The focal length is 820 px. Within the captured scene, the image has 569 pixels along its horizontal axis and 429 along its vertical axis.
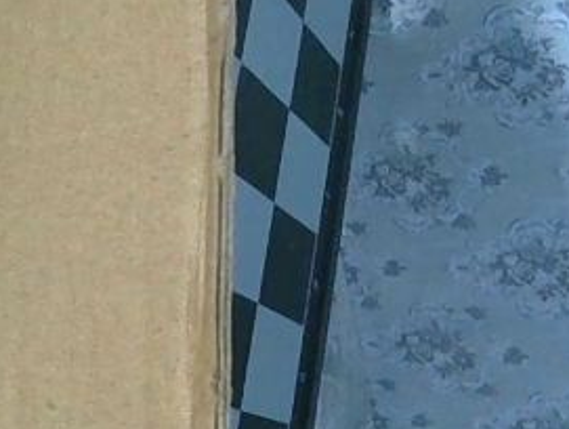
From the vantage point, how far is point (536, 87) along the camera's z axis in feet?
1.402

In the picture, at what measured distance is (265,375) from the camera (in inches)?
12.25

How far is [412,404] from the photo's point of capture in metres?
0.551

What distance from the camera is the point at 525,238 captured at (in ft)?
1.529

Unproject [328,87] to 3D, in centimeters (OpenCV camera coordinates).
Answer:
(1.8, -5.5, 36.3)

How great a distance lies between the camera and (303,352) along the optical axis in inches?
13.40

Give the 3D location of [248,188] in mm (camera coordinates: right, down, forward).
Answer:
(-14, -10, 301)

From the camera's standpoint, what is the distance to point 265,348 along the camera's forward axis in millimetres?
312

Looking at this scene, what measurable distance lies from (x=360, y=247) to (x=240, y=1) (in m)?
0.244

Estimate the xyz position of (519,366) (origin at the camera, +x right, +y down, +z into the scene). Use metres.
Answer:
(0.139, 0.091, 0.505)

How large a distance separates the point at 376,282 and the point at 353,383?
0.216 ft

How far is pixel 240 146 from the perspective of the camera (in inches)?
11.70

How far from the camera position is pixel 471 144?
0.454 metres

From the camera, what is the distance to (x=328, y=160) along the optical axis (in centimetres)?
36.2

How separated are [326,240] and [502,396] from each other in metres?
0.221
